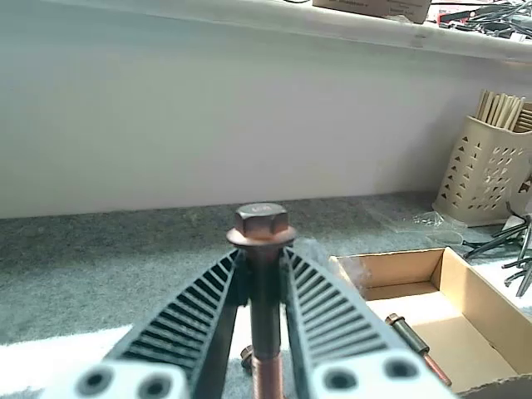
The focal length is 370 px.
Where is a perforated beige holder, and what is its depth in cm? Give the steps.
Pixel: (488, 170)
Edges: (472, 225), (507, 130)
Span in the image = sqrt((507 - 472)^2 + (225 - 130)^2) = 101 px
Physical span ≈ 14.9 cm
Depth = focal length * physical span / span in the image = 370 * 14.9 / 101 = 54.6 cm
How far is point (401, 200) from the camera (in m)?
0.63
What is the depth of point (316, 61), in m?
0.47
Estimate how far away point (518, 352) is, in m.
0.34
